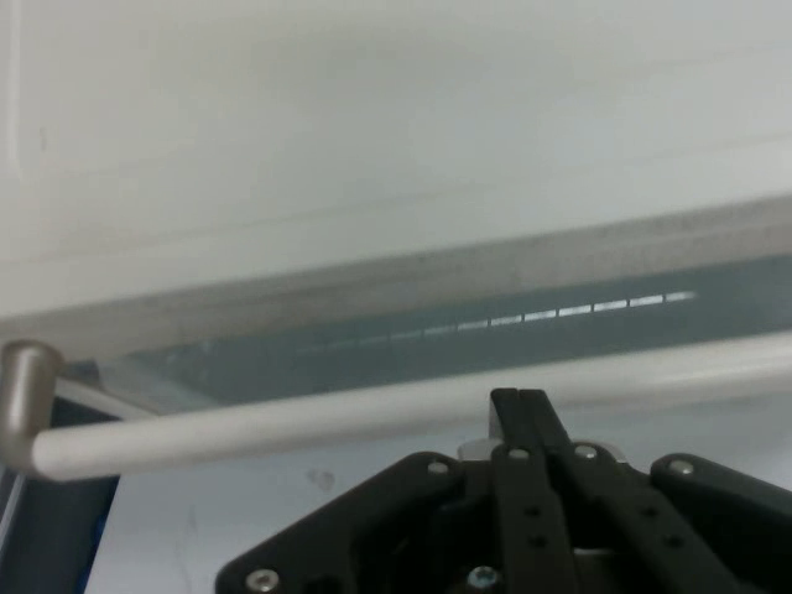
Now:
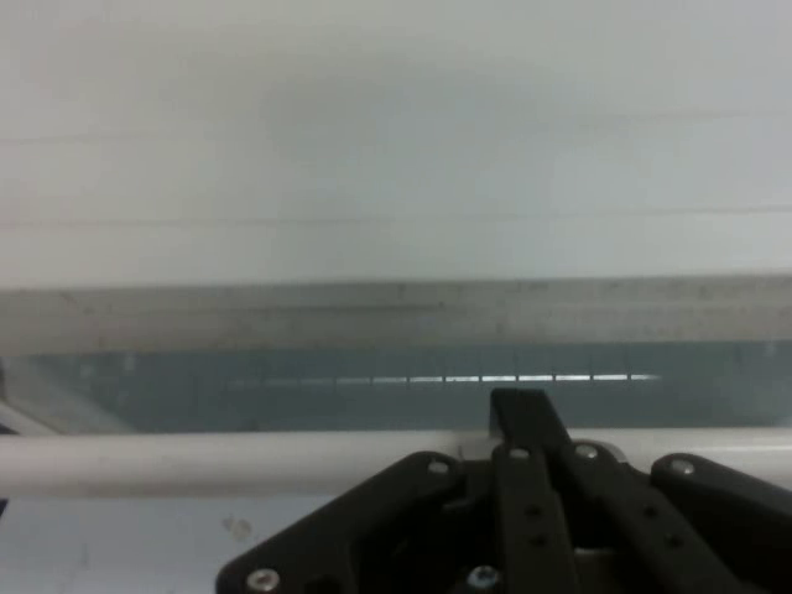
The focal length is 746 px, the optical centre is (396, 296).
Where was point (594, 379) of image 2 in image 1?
[630, 305]
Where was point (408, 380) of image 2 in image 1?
[456, 328]
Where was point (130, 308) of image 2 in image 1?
[201, 304]
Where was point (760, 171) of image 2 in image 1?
[728, 110]
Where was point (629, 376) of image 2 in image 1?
[664, 298]
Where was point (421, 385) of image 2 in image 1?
[468, 331]
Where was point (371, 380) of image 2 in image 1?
[422, 332]
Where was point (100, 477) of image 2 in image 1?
[199, 444]
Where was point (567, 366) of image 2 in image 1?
[603, 296]
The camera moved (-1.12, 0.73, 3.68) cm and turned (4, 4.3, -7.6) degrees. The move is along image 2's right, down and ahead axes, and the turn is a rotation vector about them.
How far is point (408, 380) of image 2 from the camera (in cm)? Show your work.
Match in image 1: (456, 328)
Lens distortion: small
Without the rotation = (456, 328) rotated by (-4, -4.3, 7.6) degrees = (392, 384)
Shift in x = 392 - 408 = -16 px
Pixels from centre = 392 - 396 = -4 px
Depth = (focal length * move right - pixels from centre * move ahead) / shift = (746 * (-1.12) - (-4) * 3.68) / (-16) = (-835.52 - (-14.72)) / (-16) = -820.8 / (-16) = 51.3 cm
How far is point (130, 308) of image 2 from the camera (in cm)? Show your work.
Match in image 1: (201, 304)
Lens distortion: small
Without the rotation = (201, 304) rotated by (-4, -4.3, 7.6) degrees = (137, 327)
Shift in y = 327 - 308 = 19 px
Pixels from centre = 327 - 296 = 31 px
Depth = (focal length * move down - pixels from centre * move ahead) / shift = (746 * 0.73 - 31 * 3.68) / 19 = (544.58 - 114.08) / 19 = 430.5 / 19 = 22.7 cm
